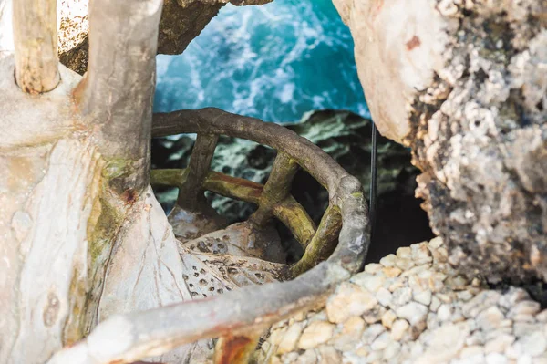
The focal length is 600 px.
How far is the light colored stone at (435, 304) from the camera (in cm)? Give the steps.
Endpoints: (436, 296), (432, 311)
Actual size ≈ 3.8 cm
Size in pixels = √((436 - 432)² + (311 - 296)²) = 16 px
Depth = focal length × actual size / size in pixels = 600 × 3.8 / 16 = 142.5 cm
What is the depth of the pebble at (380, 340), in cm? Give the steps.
Endpoints: (372, 350), (390, 333)
Actual size ≈ 5.9 cm
Size in pixels = √((390 - 372)² + (350 - 333)²) = 25 px
Depth = focal length × actual size / size in pixels = 600 × 5.9 / 25 = 141.6 cm
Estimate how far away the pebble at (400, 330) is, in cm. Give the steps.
Endpoints: (405, 320), (392, 338)
Actual size ≈ 5.5 cm
Size in pixels = √((405 - 392)² + (338 - 320)²) = 22 px
Depth = focal length × actual size / size in pixels = 600 × 5.5 / 22 = 150.0 cm
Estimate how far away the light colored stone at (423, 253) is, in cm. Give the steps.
Endpoints: (419, 243), (423, 264)
Actual size ≈ 6.0 cm
Size in pixels = √((423 - 419)² + (264 - 243)²) = 21 px
Depth = focal length × actual size / size in pixels = 600 × 6.0 / 21 = 171.4 cm
